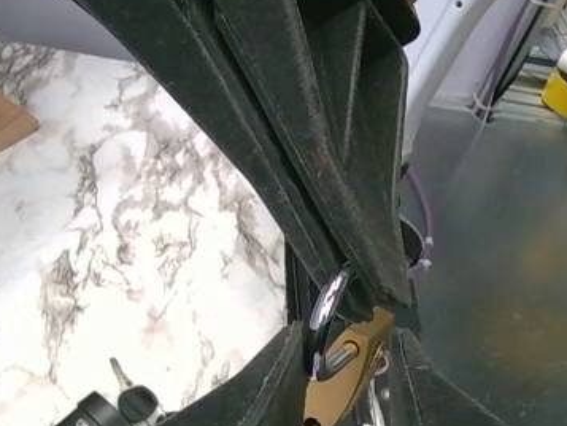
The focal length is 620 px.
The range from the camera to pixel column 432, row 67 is 50.1 cm.
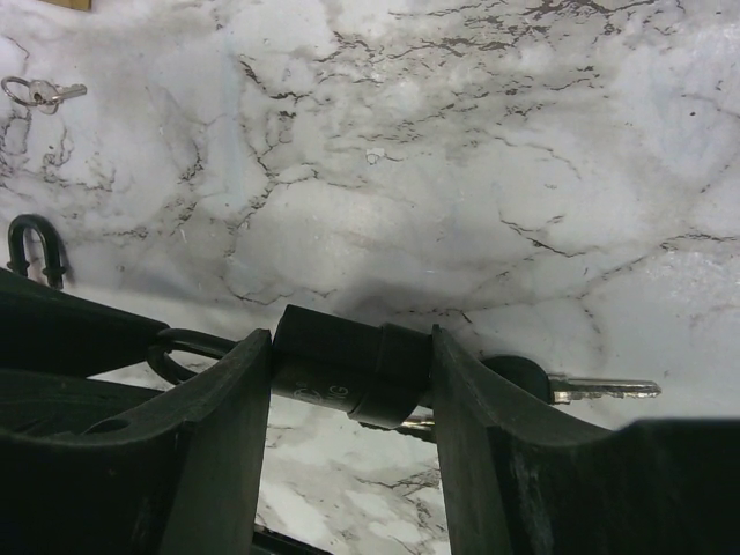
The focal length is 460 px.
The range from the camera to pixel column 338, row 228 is 17.8 cm.
